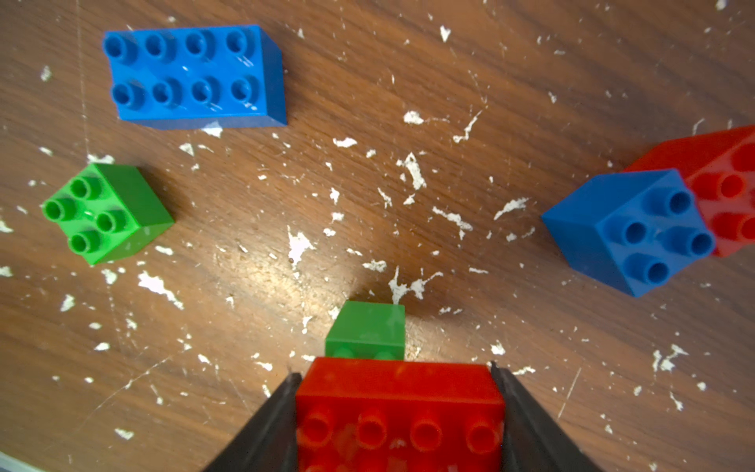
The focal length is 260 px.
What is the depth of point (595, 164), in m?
0.126
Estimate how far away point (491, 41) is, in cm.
11.9
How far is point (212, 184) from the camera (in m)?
0.132
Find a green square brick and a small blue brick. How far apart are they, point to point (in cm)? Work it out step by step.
Green square brick: at (106, 209), depth ~ 11.7 cm
Small blue brick: at (627, 228), depth ~ 8.9 cm
Offset in the image plane ~ 20.6 cm
Depth offset = 11.7 - 8.9 = 2.8 cm
Total distance = sqrt(offset in the image plane**2 + depth offset**2) = sqrt(20.6**2 + 2.8**2) = 20.8 cm
